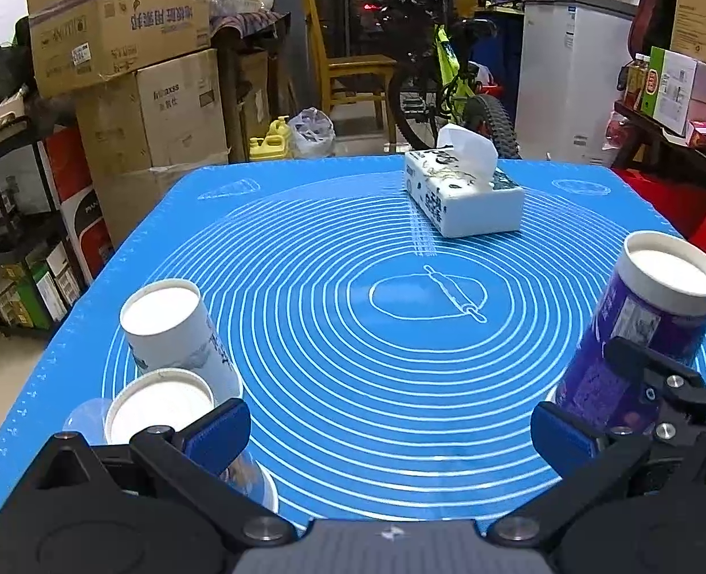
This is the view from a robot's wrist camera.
the surface at (x=534, y=4) / the surface at (x=122, y=230) distance:
1790 mm
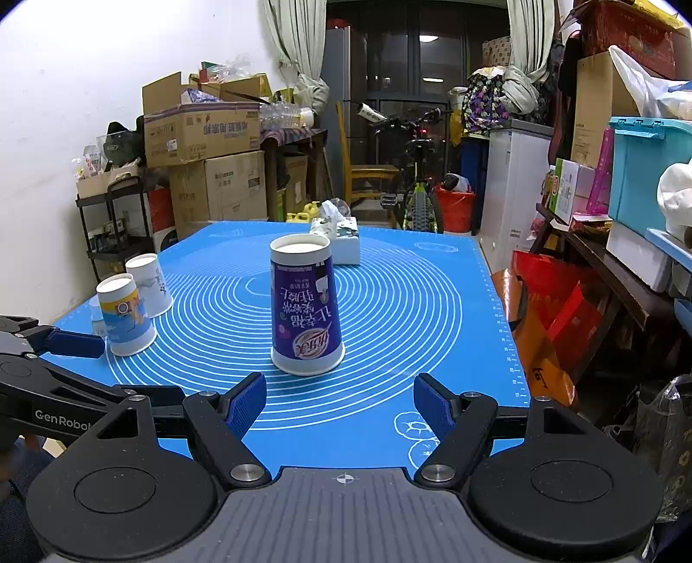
the surface at (x=468, y=188) / the surface at (x=373, y=340) distance:
2165 mm
